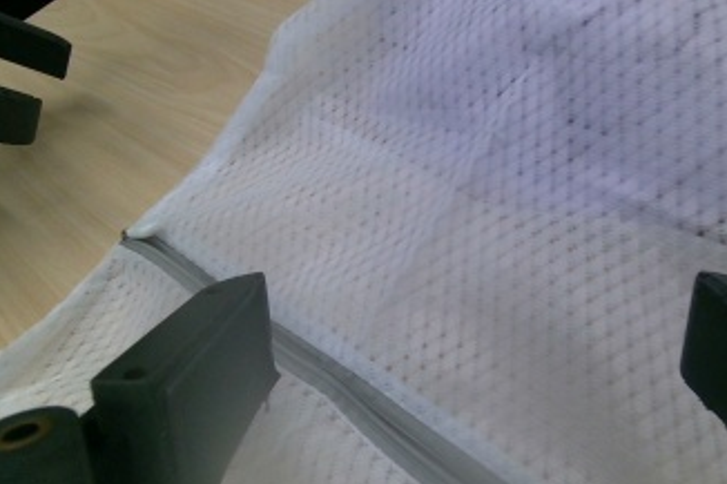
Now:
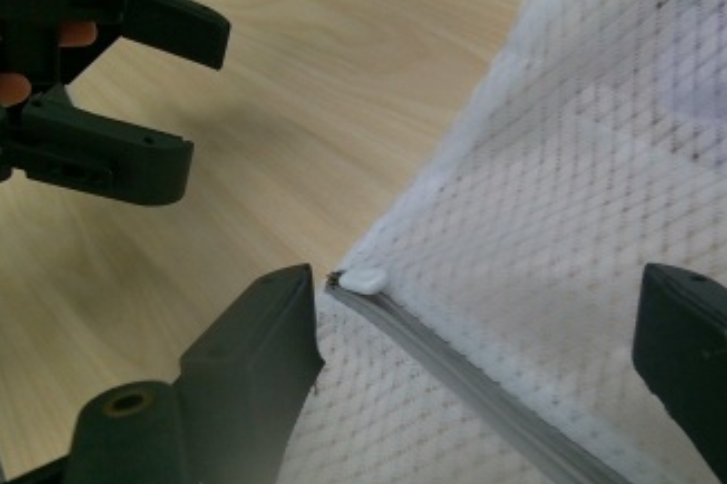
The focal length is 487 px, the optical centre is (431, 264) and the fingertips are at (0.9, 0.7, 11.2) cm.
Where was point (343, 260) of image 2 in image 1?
[138, 221]
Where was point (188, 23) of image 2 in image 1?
[36, 43]
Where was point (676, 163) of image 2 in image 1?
[373, 147]
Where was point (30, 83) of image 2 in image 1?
out of view
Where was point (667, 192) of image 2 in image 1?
[367, 166]
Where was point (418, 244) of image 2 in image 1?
[194, 207]
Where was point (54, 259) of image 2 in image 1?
out of view
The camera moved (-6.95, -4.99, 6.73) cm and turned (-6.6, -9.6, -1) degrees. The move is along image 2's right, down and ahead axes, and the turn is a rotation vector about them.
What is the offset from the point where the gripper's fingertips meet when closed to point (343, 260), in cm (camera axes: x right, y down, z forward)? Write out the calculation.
Match in image 1: (138, 221)
Lens distortion: small
Without the rotation = (138, 221) rotated by (6.6, 9.6, 1) degrees = (237, 165)
Disparity in x = 237 - 343 = -106 px
Pixels from centre = 237 - 431 = -194 px
Depth = (focal length · move right - pixels from centre · move ahead) / disparity = (487 · (-6.95) - (-194) · 6.73) / (-106) = (-3384.65 - (-1305.62)) / (-106) = -2079.03 / (-106) = 19.6 cm
Right of the camera = (x - centre x) · depth / focal length = (343 - 431) · 19.6 / 487 = -3.5 cm
Down from the camera = (y - centre y) · depth / focal length = (260 - 264) · 19.6 / 487 = -0.2 cm
Offset = (right, down, depth) - fingertips = (-3.5, -0.2, 19.6) - (0.9, 0.7, 11.2) = (-4.4, -0.9, 8.4) cm
Is that point where the fingertips would close? no
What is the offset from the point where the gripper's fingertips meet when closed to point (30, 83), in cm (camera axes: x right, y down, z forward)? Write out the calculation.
Match in image 1: out of view, so can't triangulate
Depth ≈ 18.7 cm
Right of the camera ≈ -15.6 cm
Down from the camera ≈ -7.0 cm
Offset = (right, down, depth) - fingertips = (-15.6, -7.0, 18.7) - (0.9, 0.7, 11.2) = (-16.5, -7.7, 7.5) cm
Is that point where the fingertips would close? no
